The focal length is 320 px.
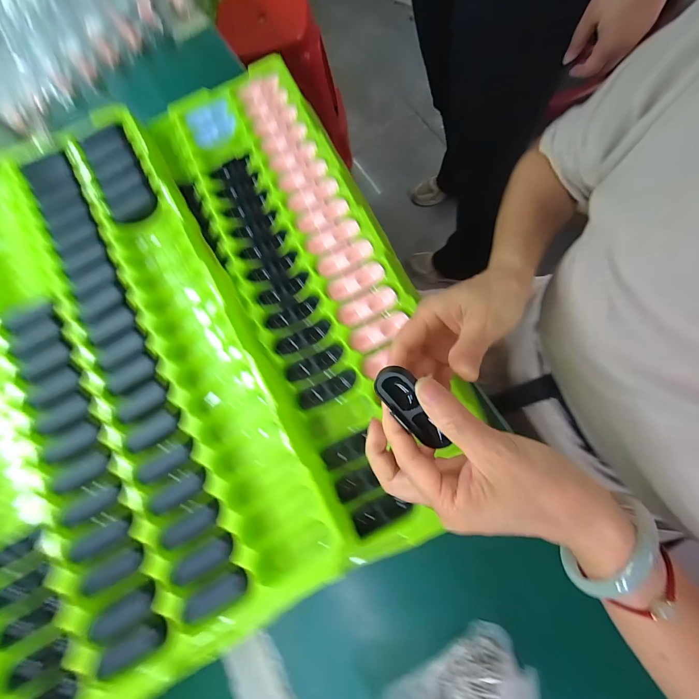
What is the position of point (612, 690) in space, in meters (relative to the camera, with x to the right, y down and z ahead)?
(0.211, 0.274, 0.253)

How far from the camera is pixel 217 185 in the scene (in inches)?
15.72

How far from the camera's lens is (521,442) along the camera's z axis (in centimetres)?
18.0

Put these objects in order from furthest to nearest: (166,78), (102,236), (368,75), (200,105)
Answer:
(368,75)
(166,78)
(200,105)
(102,236)

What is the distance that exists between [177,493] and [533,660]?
13.47 inches

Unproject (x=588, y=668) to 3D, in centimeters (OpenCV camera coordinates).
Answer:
(20.0, 26.7, 26.4)

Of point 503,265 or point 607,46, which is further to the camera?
point 607,46

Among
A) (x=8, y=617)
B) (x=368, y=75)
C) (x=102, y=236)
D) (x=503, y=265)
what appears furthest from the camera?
(x=368, y=75)

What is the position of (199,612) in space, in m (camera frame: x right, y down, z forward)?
(-0.120, 0.209, 0.251)

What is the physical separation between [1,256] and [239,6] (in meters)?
1.142

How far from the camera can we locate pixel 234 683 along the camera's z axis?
295mm

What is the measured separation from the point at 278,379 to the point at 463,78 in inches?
28.73

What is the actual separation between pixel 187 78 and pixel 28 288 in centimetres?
41.9

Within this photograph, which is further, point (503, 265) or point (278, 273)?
point (278, 273)

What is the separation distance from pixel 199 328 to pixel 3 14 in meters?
0.659

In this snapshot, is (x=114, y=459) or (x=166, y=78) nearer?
(x=114, y=459)

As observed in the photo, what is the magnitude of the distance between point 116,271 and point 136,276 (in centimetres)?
2.3

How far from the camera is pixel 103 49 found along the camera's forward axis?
0.476m

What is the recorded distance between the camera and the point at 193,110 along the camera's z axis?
1.365 ft

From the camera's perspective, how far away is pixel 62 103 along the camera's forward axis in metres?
0.485

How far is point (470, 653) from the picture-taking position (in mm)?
266

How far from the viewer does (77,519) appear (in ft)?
0.958

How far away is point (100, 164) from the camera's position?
0.379 meters
